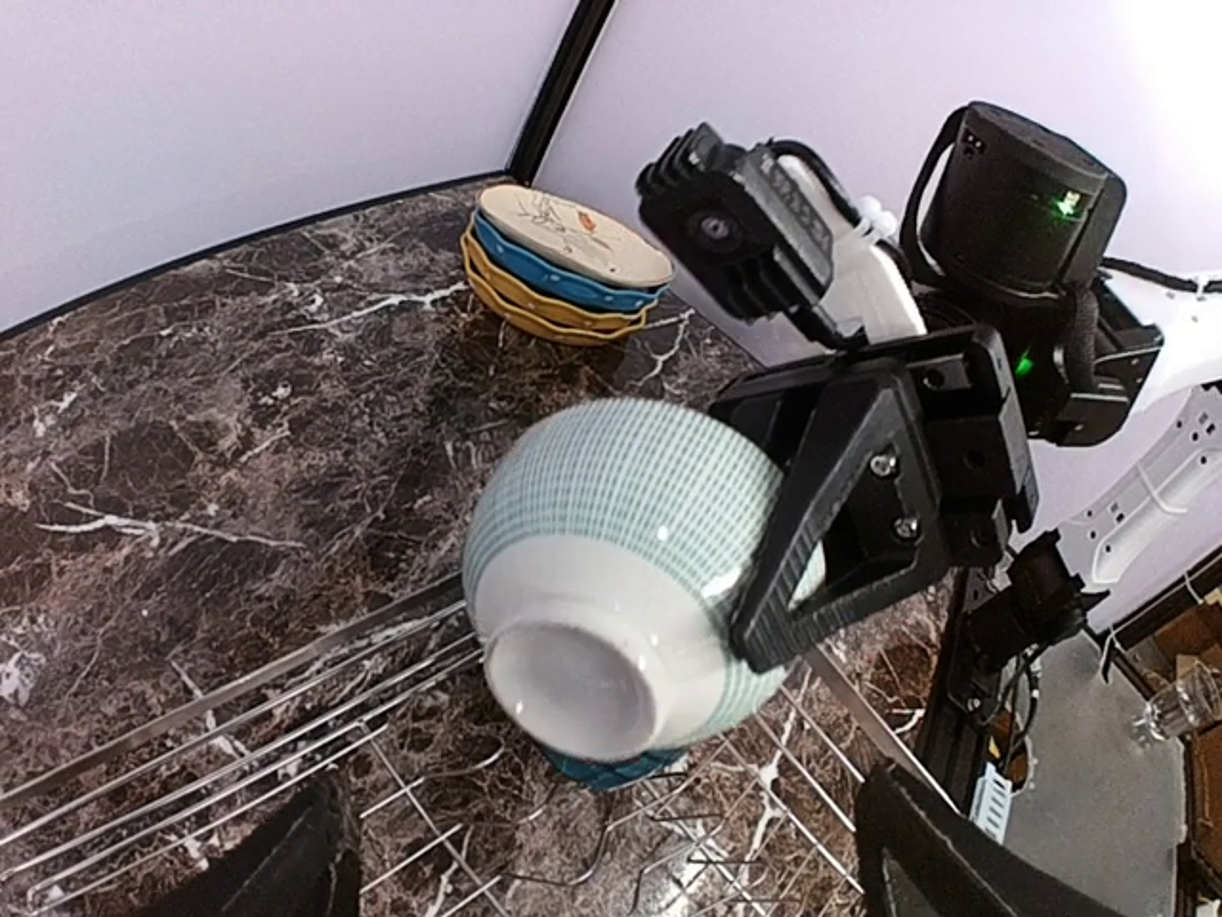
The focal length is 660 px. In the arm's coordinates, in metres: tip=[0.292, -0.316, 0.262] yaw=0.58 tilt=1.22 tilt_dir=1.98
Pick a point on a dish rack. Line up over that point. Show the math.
Dish rack: at (472, 830)
Spot straight below the gripper: (398, 902)
Offset right in the image ≈ 0.034 m
Offset up in the image ≈ 0.045 m
Image right, in the arm's axes = (cos(yaw), sin(yaw)) = (cos(0.58), sin(0.58)) = (0.836, 0.548)
Image up, in the arm's axes = (-sin(yaw), cos(yaw)) = (-0.548, 0.836)
Move = offset right × image right + offset up × image up = 0.034 × (0.836, 0.548) + 0.045 × (-0.548, 0.836) = (0.004, 0.056) m
Goal = tip + move = (0.292, -0.316) + (0.004, 0.056) = (0.296, -0.260) m
Length of the move = √(0.004² + 0.056²) = 0.056 m
Lined up already (within 0.02 m)? 0.056 ≥ 0.02, so no
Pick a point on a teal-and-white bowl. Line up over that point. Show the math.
Teal-and-white bowl: at (617, 526)
Spot straight below the gripper: (398, 902)
Offset right in the image ≈ 0.009 m
Offset up in the image ≈ 0.069 m
Image right, in the arm's axes = (cos(yaw), sin(yaw)) = (cos(0.58), sin(0.58)) = (0.836, 0.548)
Image up, in the arm's axes = (-sin(yaw), cos(yaw)) = (-0.548, 0.836)
Move = offset right × image right + offset up × image up = 0.009 × (0.836, 0.548) + 0.069 × (-0.548, 0.836) = (-0.030, 0.063) m
Goal = tip + move = (0.292, -0.316) + (-0.030, 0.063) = (0.262, -0.253) m
Length of the move = √((-0.030)² + 0.063²) = 0.070 m
Lined up already (within 0.02 m)? 0.070 ≥ 0.02, so no
